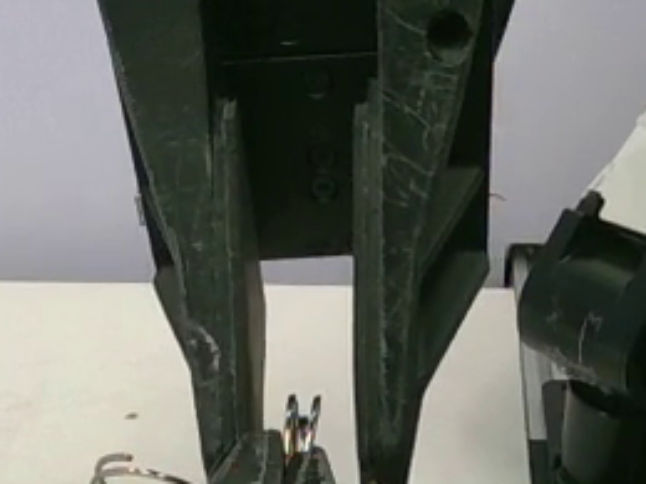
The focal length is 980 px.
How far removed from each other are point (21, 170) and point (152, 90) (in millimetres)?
676

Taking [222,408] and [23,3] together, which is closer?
[222,408]

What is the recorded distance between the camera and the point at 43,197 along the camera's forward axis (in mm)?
828

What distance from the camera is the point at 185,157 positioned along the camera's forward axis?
0.18m

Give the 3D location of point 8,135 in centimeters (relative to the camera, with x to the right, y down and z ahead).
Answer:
(-25.8, -8.6, 81.2)

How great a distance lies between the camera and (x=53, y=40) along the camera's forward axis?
30.54 inches

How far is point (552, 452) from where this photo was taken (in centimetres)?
53.7

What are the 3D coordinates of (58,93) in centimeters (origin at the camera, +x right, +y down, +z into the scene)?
(-21.0, -11.7, 79.2)

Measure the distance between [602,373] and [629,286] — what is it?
0.04 meters

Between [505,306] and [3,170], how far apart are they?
0.43 m

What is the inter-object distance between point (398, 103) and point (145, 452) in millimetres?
430

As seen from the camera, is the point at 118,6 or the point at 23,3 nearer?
the point at 118,6

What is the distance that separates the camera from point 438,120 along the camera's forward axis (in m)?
0.18

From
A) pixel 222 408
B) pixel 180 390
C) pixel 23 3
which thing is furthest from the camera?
pixel 23 3

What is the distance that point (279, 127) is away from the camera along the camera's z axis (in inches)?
7.83

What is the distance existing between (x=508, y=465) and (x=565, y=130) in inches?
12.11

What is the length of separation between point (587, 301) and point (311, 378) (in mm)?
238

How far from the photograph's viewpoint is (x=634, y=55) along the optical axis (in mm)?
726

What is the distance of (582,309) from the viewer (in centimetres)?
44.5

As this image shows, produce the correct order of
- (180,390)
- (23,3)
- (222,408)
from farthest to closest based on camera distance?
(23,3) → (180,390) → (222,408)

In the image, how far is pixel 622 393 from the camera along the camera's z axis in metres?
0.44

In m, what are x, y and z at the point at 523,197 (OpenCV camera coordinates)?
(0.157, -0.034, 0.778)
